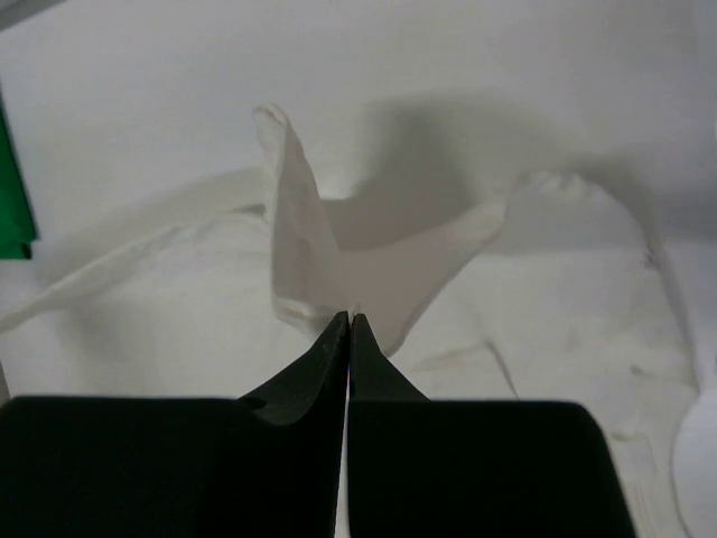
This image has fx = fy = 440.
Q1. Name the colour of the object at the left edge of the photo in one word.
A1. Green

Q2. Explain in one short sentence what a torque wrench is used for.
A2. It is used to tighten a nut or bolt to a specific torque.

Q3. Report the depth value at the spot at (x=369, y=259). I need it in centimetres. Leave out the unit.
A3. 35.4

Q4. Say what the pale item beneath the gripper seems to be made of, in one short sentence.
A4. It seems to be made of thin, soft fabric.

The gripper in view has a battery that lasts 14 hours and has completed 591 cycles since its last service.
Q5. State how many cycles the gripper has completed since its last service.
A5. 591 cycles

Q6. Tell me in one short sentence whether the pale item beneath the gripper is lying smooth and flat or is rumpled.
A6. It is rumpled, with part of it sticking up in folds.

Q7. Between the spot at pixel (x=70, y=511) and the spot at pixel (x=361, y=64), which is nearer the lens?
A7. spot at pixel (x=70, y=511)

